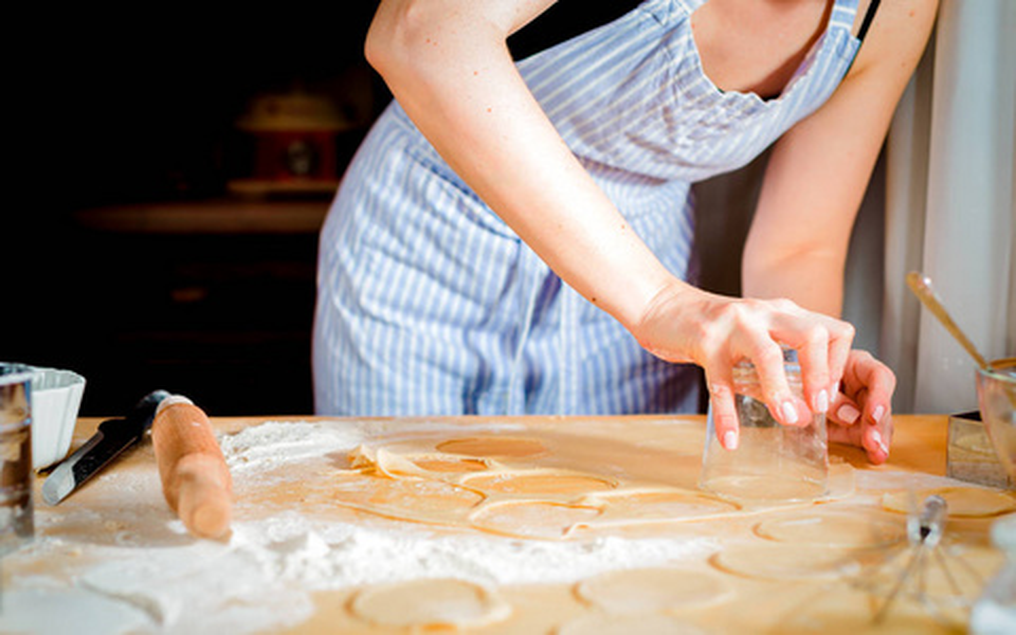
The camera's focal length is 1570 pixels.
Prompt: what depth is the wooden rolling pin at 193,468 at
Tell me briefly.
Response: Its depth is about 95.3 cm.

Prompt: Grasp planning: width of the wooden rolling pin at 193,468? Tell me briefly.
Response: My estimate is 4.1 cm.

